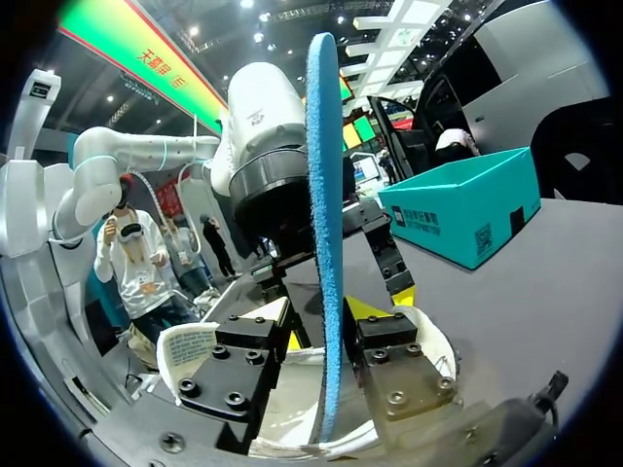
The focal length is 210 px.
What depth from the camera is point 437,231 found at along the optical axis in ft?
1.103

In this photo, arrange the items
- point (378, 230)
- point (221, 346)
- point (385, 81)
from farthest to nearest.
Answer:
point (385, 81), point (378, 230), point (221, 346)

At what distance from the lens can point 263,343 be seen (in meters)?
0.071

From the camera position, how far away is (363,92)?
660.7 cm

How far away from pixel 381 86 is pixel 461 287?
27.797 feet

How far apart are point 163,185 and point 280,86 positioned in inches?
267.51

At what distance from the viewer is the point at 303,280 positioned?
21.90 inches

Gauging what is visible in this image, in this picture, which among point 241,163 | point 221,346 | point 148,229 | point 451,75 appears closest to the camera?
point 221,346

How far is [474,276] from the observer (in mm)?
241

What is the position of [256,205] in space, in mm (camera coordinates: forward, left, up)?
(120, 36, 11)

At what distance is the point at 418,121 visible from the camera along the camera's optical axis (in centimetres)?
256.4

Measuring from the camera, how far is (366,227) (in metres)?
0.157

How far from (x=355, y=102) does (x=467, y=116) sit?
6231 millimetres

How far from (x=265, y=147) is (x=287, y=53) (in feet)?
22.064

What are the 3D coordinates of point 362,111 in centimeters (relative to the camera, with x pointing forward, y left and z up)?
(667.2, -170.9, 414.5)

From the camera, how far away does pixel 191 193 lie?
4.493 m

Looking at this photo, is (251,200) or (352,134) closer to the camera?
(251,200)

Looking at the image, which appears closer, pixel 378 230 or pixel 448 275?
pixel 378 230

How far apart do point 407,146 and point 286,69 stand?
557.8 centimetres

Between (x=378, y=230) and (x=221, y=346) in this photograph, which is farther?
(x=378, y=230)

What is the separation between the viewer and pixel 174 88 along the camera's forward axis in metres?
3.822

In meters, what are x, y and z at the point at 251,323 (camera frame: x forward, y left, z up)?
(0.080, 0.028, -0.044)

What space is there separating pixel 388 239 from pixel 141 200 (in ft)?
20.917
